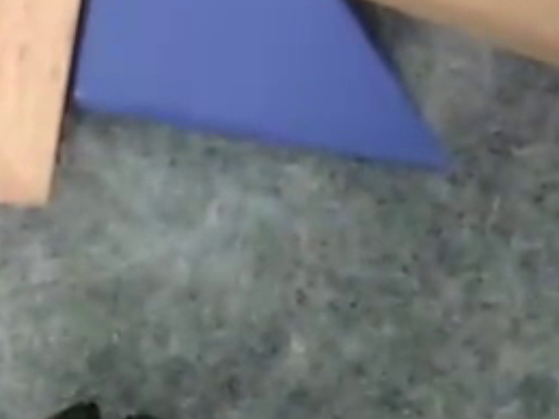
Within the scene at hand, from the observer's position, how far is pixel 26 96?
4.48 inches

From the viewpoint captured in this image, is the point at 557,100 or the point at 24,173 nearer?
the point at 24,173

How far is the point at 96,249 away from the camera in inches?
4.92

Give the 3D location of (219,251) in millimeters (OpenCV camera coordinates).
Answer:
(-8, 6, 129)

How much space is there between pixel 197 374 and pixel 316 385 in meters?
0.017

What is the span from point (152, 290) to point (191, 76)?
0.028 m

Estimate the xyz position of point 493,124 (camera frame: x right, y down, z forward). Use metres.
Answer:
(0.029, -0.011, 0.137)

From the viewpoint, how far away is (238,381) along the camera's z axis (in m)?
0.131

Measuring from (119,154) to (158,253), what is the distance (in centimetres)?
1.4

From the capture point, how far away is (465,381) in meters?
0.139

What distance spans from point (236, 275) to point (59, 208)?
0.025 meters

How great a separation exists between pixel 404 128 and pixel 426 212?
1.4 centimetres

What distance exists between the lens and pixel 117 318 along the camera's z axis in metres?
0.126

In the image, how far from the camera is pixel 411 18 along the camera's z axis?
0.437 ft

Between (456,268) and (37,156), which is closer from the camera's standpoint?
(37,156)

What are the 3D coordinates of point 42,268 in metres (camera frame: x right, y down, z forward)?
(-0.031, 0.008, 0.124)

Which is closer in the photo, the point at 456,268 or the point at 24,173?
the point at 24,173

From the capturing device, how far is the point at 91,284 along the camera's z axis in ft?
0.411

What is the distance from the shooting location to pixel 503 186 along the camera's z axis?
5.43 inches

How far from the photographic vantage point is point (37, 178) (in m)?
0.114
